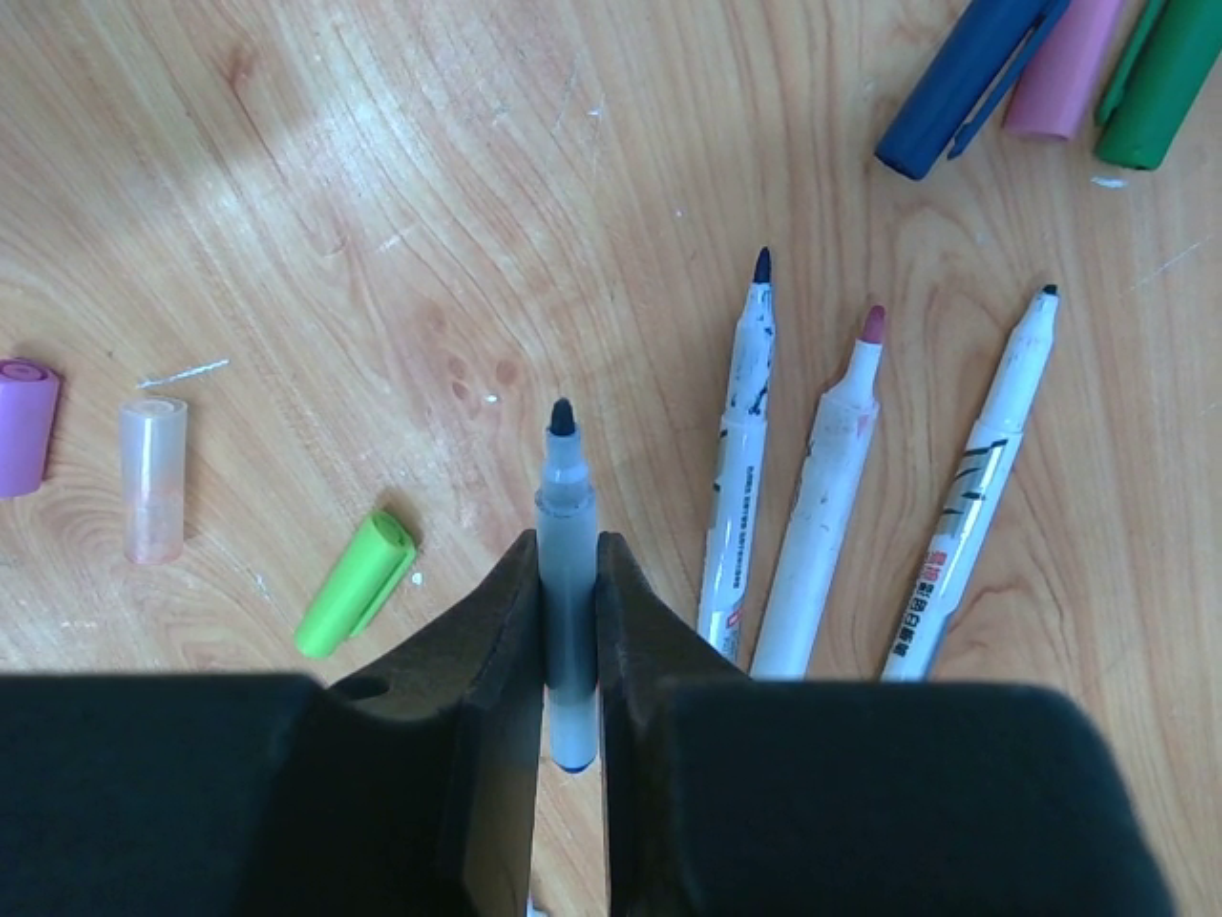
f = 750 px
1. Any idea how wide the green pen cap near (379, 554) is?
About 1.5 cm
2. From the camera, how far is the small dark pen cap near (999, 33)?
About 12.9 cm
